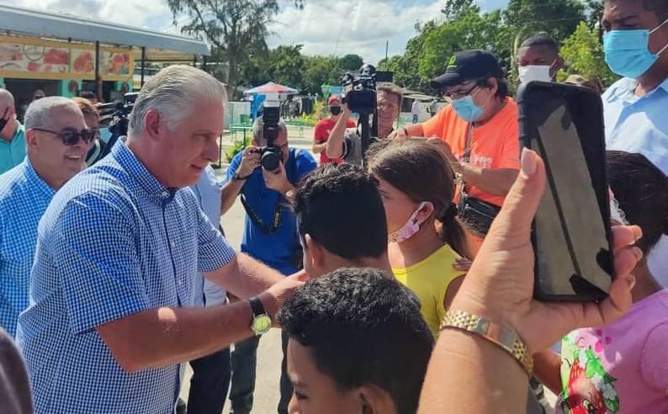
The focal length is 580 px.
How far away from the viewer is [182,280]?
2.13 m

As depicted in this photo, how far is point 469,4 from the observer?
7869 cm

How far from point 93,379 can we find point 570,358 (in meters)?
1.44

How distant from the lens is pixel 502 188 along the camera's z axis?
3.16 metres

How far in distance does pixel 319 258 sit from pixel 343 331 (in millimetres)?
666

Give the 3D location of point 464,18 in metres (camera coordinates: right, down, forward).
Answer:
(13.80, -19.84, 61.72)

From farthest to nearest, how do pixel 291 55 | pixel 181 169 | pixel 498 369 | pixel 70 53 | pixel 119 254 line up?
pixel 291 55, pixel 70 53, pixel 181 169, pixel 119 254, pixel 498 369

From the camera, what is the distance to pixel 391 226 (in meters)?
2.22

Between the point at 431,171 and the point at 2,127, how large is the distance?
3536mm

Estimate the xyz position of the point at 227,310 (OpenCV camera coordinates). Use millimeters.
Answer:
(-355, 346, 1950)

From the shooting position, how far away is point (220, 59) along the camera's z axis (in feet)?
138

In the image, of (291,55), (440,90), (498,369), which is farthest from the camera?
(291,55)

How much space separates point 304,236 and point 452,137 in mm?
2146

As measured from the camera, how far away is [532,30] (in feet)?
168

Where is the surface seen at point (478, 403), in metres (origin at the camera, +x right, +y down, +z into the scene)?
(0.20, 0.27, 0.81)

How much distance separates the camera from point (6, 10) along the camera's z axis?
12.8 meters

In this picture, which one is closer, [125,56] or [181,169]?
[181,169]

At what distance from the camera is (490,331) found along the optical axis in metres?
0.86

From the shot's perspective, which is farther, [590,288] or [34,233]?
[34,233]

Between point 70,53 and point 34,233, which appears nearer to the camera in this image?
point 34,233

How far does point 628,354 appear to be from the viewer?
145 cm

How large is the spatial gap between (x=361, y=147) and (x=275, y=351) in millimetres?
1872

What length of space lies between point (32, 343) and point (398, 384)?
129cm
